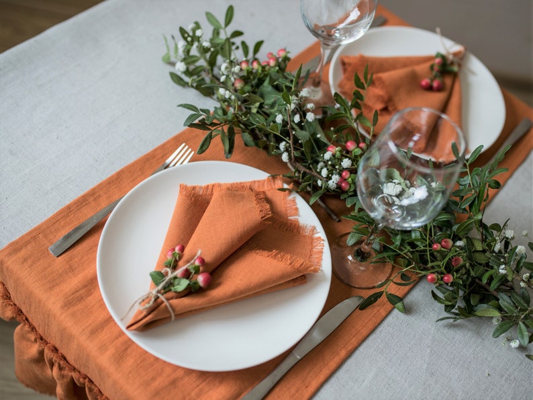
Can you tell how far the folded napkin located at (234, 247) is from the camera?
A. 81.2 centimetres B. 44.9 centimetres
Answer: A
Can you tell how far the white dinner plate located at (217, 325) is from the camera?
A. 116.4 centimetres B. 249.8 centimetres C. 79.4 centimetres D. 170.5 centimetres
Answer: C
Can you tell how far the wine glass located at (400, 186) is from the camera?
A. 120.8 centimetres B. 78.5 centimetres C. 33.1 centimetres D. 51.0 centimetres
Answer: B
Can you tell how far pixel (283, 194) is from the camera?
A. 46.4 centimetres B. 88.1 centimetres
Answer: B
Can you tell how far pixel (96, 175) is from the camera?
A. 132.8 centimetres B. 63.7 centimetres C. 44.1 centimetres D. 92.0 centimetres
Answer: D
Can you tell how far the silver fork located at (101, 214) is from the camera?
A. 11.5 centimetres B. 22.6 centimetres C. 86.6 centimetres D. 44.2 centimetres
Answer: C
